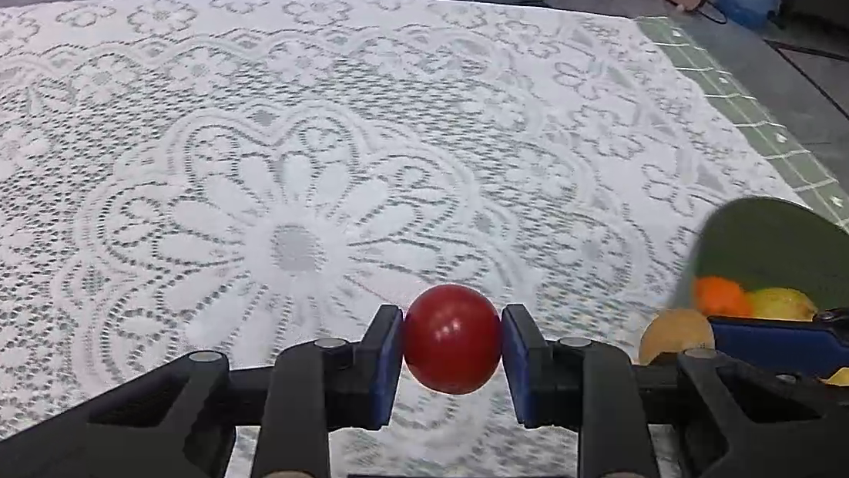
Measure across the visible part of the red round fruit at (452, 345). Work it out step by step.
True size: about 3.1 cm
Endpoints: (452, 284), (452, 395)
Size in pixels = 395 - 284 = 111 px
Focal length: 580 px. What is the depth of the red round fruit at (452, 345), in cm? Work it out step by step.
Depth = focal length * true size / size in pixels = 580 * 3.1 / 111 = 16.2 cm
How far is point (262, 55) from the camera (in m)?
0.412
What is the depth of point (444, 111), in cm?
41.8
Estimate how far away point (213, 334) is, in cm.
24.4
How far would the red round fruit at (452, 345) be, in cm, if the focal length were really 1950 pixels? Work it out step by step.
Depth = focal length * true size / size in pixels = 1950 * 3.1 / 111 = 54.5 cm
